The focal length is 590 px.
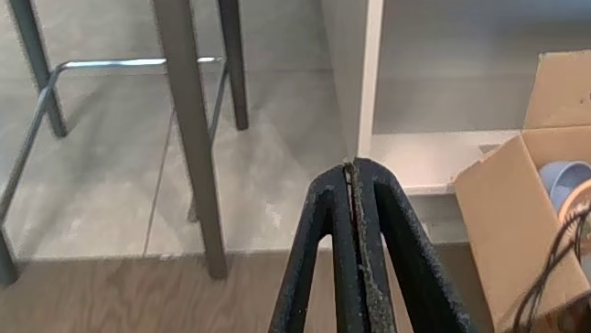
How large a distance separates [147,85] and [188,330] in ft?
2.45

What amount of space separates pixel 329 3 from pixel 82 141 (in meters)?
0.64

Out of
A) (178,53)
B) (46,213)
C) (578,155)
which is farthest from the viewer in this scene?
(46,213)

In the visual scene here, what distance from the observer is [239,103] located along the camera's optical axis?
1270mm

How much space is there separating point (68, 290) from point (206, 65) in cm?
74.5

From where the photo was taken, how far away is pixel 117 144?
128.4 centimetres

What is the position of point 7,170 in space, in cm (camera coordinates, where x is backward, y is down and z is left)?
(-121.6, 0.9, 59.1)

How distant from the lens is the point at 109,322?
920 mm

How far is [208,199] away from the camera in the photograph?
34.40 inches

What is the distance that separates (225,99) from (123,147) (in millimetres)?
274

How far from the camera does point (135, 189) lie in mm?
1164

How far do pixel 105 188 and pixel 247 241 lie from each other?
12.80 inches

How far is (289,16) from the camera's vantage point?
1.75m

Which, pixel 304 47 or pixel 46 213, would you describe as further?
pixel 304 47

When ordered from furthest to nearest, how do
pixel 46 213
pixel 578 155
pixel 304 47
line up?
pixel 304 47, pixel 46 213, pixel 578 155

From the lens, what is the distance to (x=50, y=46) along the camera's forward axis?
5.358ft

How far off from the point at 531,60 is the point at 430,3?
253 mm

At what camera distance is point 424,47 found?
1221 millimetres

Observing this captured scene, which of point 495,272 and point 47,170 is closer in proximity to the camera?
point 495,272

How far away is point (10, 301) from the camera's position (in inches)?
37.69

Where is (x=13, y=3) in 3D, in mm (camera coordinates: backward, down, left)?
(-1113, -300, 522)

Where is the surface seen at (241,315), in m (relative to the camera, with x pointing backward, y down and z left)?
(-0.928, 0.236, 0.086)

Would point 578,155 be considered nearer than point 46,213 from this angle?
Yes
